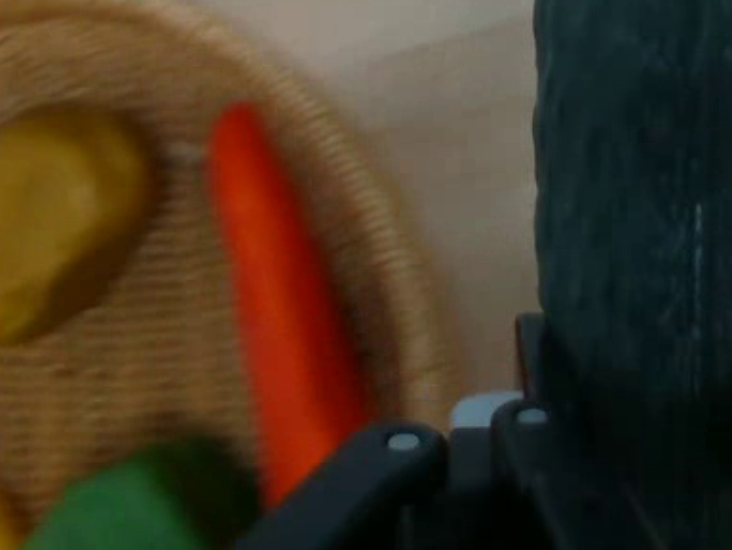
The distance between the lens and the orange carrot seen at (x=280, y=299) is 0.345 meters.
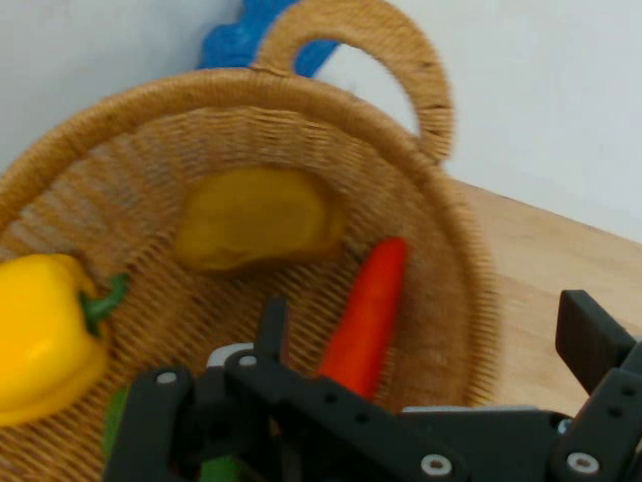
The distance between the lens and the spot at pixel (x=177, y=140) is 0.337 meters.
